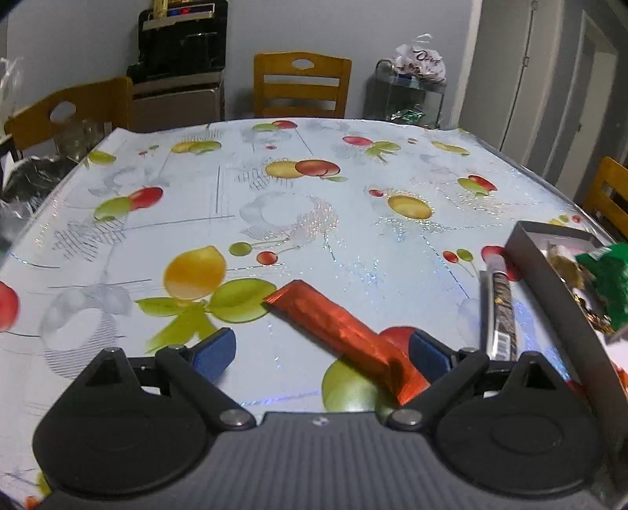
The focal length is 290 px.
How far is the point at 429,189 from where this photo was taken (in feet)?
1.217

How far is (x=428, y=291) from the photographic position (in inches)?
8.92

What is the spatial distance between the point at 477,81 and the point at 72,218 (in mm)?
2882

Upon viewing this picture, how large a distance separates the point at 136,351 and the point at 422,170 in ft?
1.442

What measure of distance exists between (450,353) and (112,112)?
69.9 cm

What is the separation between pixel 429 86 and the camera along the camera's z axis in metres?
1.128

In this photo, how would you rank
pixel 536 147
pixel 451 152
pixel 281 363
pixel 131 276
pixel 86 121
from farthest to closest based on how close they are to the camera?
pixel 536 147 > pixel 451 152 > pixel 86 121 > pixel 131 276 > pixel 281 363

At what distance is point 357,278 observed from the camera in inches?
9.13

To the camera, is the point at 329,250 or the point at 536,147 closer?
the point at 329,250

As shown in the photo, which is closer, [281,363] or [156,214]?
[281,363]

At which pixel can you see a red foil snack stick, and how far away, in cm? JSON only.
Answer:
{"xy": [338, 326], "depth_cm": 18.0}

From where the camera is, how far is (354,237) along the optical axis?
272 mm

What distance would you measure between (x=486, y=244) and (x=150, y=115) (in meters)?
1.089

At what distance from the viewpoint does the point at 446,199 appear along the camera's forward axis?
0.355 metres

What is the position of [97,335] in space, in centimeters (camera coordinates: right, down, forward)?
(-16.0, 5.4, 16.1)

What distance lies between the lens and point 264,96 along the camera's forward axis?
1.098 metres

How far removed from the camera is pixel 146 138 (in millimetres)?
466

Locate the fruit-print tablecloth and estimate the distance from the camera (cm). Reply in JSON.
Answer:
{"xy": [298, 220], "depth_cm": 28.5}

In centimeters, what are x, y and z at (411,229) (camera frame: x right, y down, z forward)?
(9.7, -3.3, 29.1)
